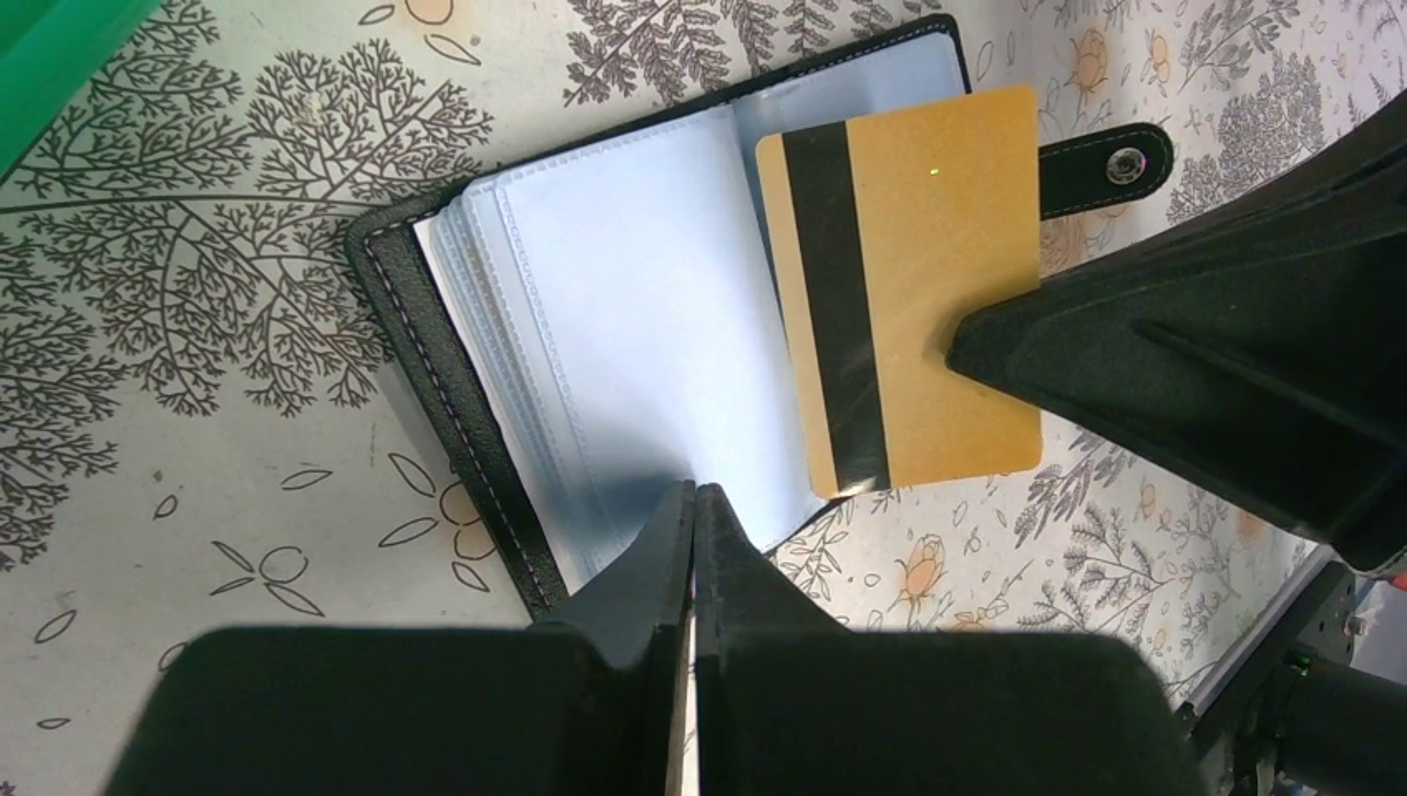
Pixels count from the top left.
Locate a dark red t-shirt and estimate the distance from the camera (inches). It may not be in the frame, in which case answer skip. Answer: skip
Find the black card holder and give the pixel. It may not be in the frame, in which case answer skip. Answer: [631, 299]
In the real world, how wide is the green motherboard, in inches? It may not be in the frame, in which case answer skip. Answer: skip
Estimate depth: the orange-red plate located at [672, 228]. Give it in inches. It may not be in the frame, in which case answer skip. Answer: skip
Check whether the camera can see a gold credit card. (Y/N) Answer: Y
